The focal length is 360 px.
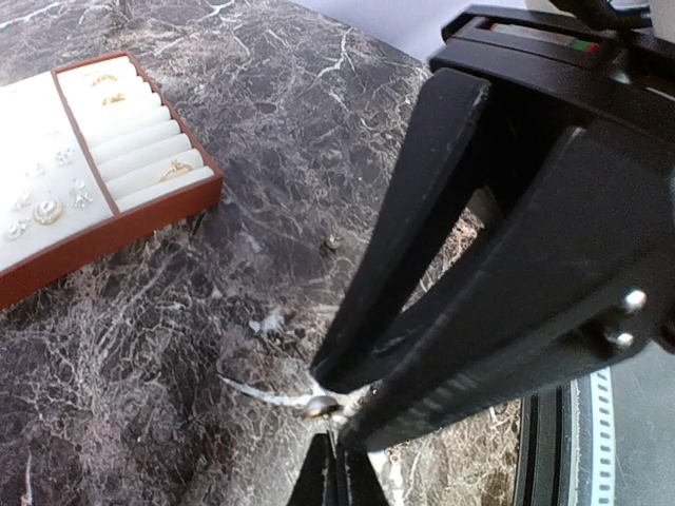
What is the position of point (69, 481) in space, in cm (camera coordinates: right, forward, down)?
(-10.5, 10.0, 9.2)

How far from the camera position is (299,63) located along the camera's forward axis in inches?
12.83

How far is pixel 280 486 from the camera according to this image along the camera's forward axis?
0.13 metres

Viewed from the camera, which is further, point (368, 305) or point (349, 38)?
point (349, 38)

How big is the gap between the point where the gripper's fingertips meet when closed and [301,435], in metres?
0.07

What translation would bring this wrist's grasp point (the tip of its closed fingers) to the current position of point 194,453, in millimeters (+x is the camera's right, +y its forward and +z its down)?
(-58, 36, 29)

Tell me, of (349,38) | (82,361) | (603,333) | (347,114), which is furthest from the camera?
(349,38)

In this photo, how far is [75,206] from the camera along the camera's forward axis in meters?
0.14

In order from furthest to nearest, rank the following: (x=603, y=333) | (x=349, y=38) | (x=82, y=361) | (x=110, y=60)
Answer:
(x=349, y=38) > (x=110, y=60) > (x=82, y=361) > (x=603, y=333)

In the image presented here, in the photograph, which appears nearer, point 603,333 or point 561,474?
point 603,333

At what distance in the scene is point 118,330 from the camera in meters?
0.14

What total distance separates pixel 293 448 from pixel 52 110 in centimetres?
23.3

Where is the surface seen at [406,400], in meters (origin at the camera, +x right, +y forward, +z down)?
(0.014, 0.062, 0.027)

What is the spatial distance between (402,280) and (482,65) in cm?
4.9

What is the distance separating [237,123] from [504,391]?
9.41 inches

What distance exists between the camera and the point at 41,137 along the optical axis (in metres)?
0.15

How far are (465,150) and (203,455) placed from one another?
0.15 metres

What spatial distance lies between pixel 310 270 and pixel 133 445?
127mm

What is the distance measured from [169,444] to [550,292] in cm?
14.7

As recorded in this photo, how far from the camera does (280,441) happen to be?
0.14 metres

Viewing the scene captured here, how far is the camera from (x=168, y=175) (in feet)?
0.57

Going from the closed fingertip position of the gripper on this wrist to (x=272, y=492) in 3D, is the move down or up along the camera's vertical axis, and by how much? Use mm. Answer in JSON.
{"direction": "down", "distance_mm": 47}

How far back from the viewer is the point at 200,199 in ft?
0.61

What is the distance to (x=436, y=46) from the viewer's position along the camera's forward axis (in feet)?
1.58

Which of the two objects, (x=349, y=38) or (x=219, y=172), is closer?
(x=219, y=172)

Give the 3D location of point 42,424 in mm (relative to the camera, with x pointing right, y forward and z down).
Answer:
(-120, 107, 71)

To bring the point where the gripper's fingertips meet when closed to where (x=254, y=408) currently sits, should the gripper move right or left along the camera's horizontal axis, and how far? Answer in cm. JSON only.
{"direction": "left", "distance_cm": 3.5}
